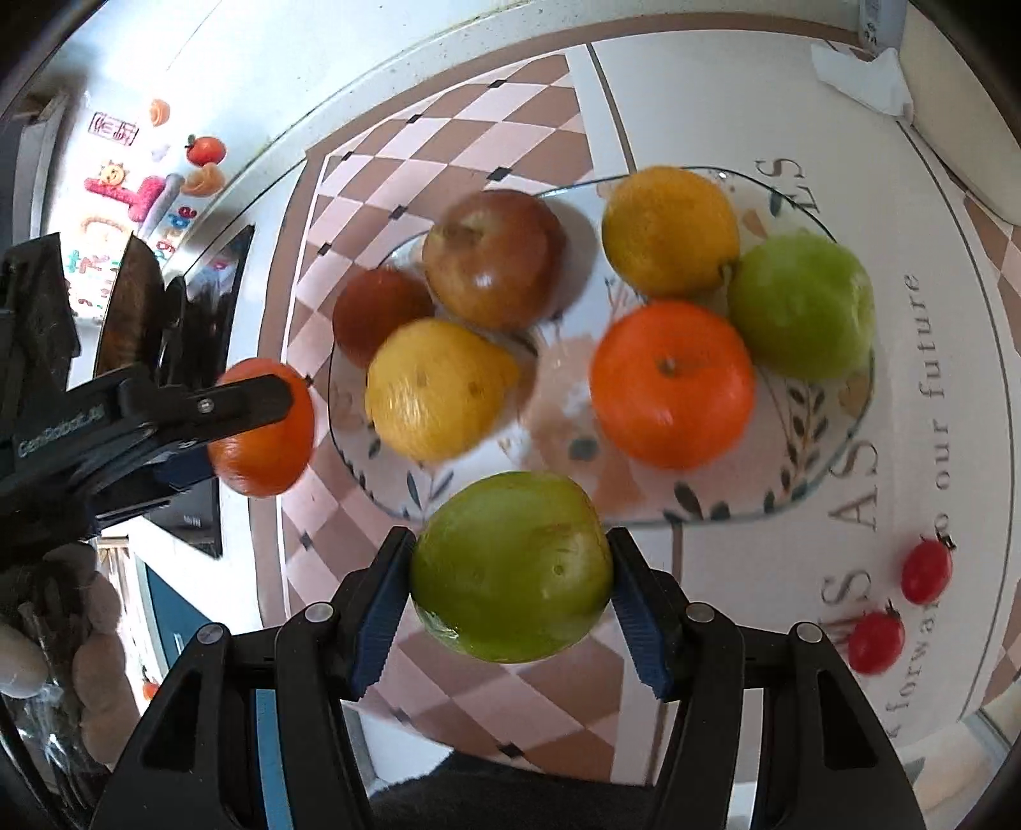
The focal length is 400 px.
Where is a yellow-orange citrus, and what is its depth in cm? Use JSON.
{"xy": [670, 230], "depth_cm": 11.6}
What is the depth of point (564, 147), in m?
0.200
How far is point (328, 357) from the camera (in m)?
0.268
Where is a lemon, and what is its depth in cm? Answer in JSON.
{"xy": [434, 390], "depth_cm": 14.4}
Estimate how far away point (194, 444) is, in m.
0.102
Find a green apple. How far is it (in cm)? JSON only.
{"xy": [511, 569], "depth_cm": 8.3}
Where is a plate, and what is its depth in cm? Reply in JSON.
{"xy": [817, 473], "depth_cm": 11.3}
